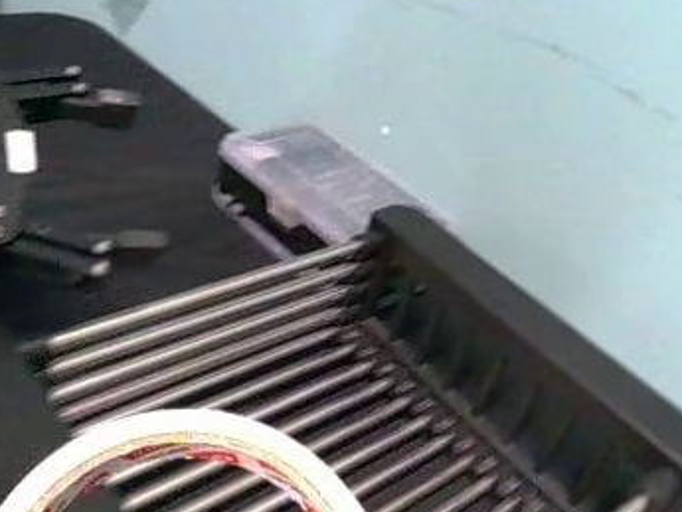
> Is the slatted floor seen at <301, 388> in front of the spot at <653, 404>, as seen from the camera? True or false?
false
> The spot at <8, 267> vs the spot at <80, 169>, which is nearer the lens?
the spot at <8, 267>
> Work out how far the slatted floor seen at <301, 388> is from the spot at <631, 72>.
about 0.244 metres
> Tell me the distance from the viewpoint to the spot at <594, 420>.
about 0.353 metres
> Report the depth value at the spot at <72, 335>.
about 0.327 metres
